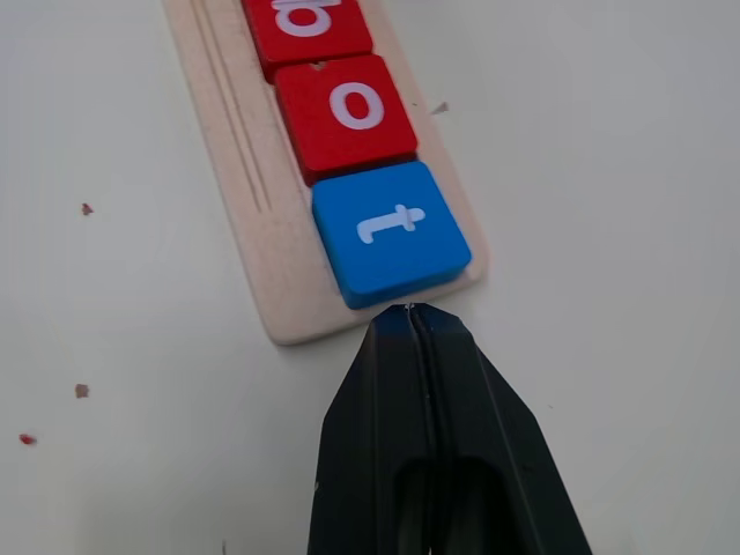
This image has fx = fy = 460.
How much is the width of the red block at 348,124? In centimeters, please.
2.8
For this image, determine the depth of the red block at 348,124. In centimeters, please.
10.4
